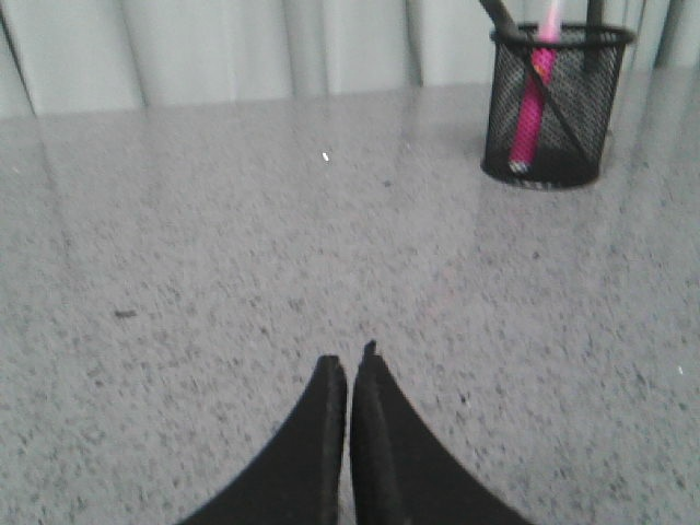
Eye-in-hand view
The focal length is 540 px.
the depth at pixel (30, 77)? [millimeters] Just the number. 540
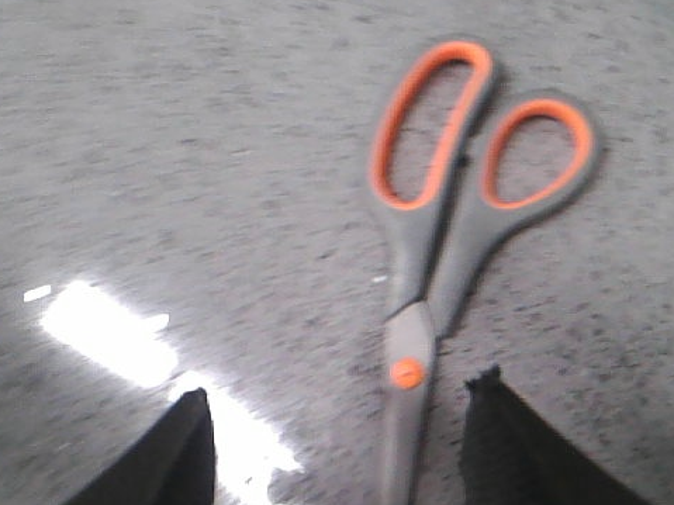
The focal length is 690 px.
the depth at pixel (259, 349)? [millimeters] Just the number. 243
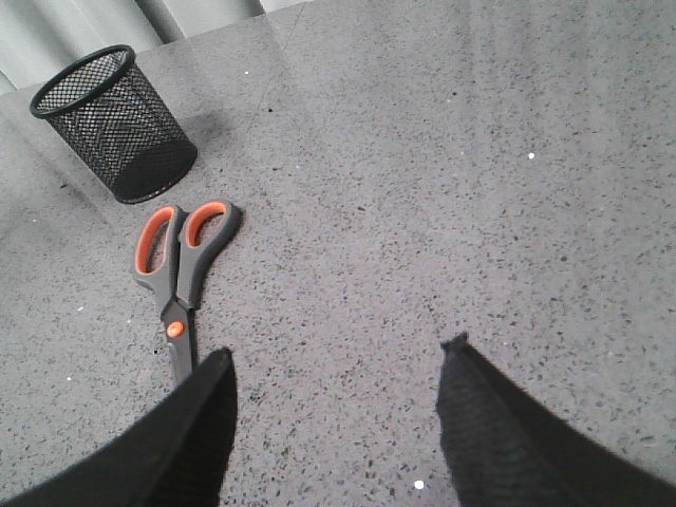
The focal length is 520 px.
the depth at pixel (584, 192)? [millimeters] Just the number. 275
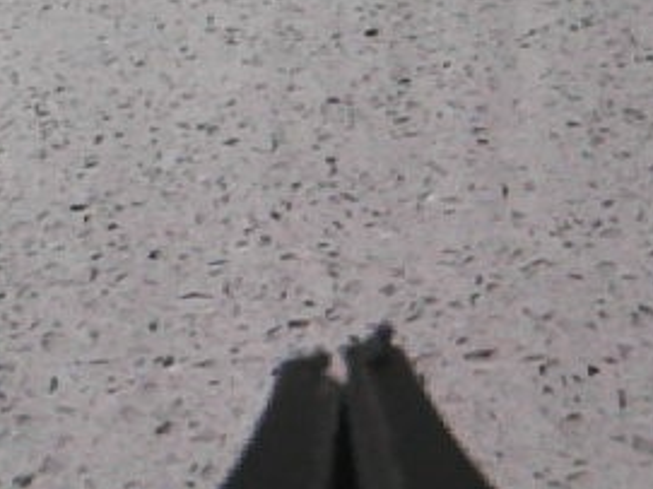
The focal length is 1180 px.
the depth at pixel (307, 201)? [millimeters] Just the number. 206
